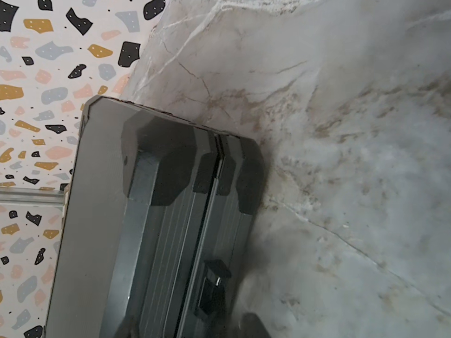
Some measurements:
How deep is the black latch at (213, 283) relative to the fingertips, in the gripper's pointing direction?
8.9 cm

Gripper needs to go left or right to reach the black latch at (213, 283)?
right

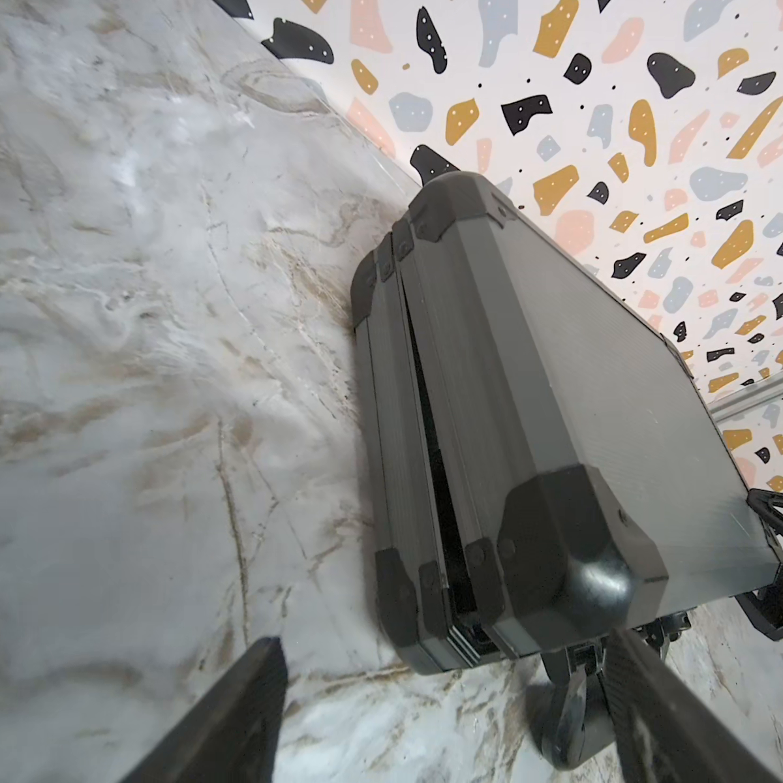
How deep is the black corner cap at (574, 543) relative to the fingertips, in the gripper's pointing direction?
3.7 cm

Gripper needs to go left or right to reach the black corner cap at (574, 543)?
right

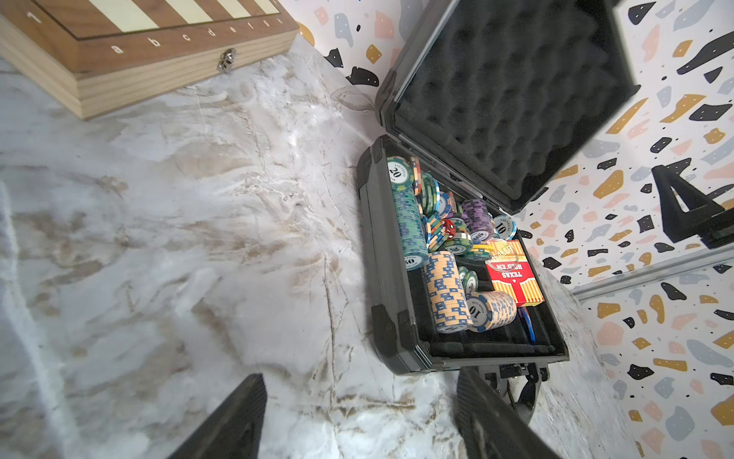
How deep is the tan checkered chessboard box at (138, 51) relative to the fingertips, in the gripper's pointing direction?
12.5 cm

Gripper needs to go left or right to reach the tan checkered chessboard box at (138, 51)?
left

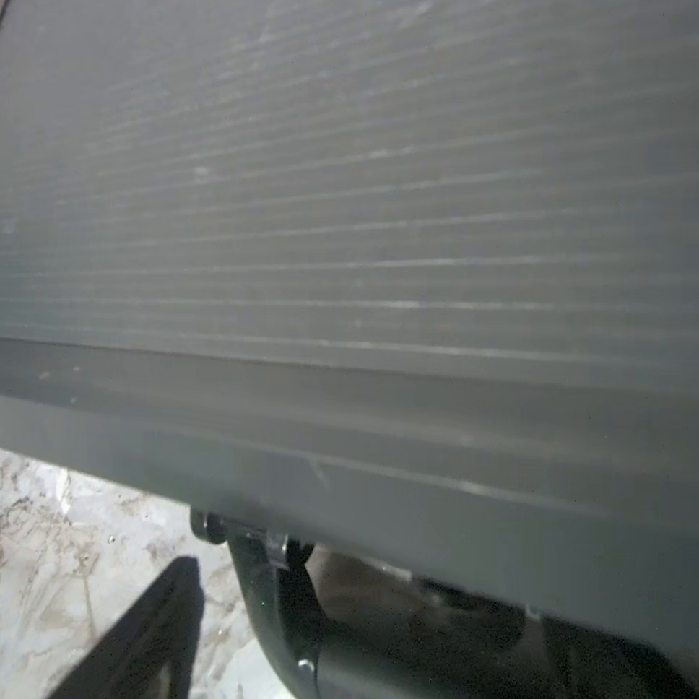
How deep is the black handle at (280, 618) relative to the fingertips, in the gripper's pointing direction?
2.0 cm

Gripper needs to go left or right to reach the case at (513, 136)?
right

